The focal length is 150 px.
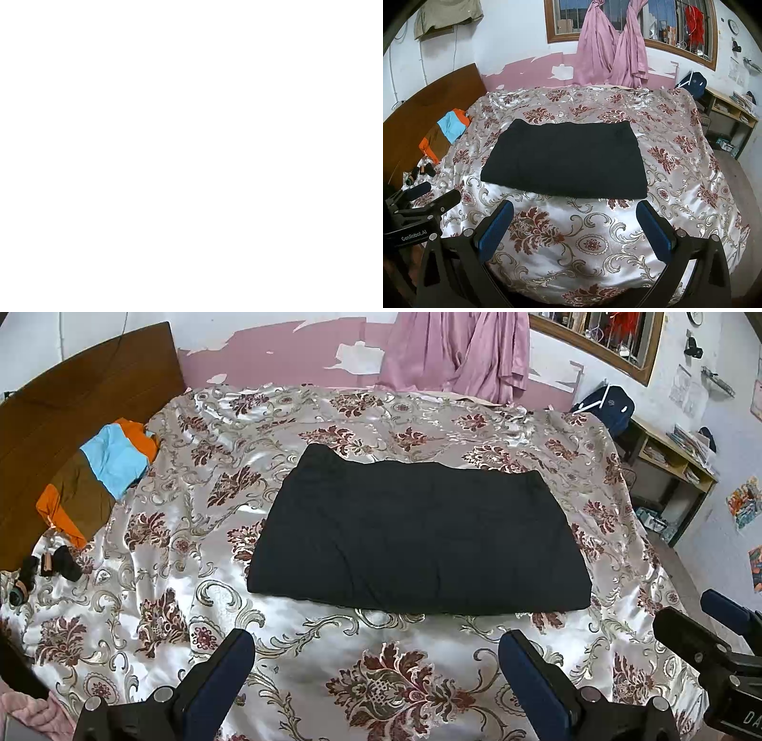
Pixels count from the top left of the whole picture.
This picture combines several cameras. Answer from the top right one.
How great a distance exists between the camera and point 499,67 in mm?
1225

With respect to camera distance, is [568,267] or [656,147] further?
[656,147]

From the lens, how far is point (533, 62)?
1174 millimetres

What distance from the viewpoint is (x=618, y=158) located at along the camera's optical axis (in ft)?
1.309

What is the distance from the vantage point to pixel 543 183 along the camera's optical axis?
1.320 feet

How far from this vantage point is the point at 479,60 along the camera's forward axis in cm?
113.0

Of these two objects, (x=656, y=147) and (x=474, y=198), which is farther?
(x=656, y=147)

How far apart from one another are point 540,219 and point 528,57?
57.26 inches

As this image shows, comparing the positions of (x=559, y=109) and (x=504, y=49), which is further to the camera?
(x=504, y=49)

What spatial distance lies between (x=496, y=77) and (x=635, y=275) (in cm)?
192.7

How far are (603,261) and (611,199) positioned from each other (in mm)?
176

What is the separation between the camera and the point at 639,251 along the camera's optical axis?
11.54 inches

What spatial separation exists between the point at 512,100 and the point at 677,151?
1.276 m

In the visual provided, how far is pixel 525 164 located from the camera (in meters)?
0.428

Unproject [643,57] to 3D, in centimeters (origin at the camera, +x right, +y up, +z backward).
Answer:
(60.6, 88.5, -91.4)

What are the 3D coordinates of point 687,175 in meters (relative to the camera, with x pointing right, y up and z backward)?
(0.495, -0.067, -0.480)

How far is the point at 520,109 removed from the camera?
854mm
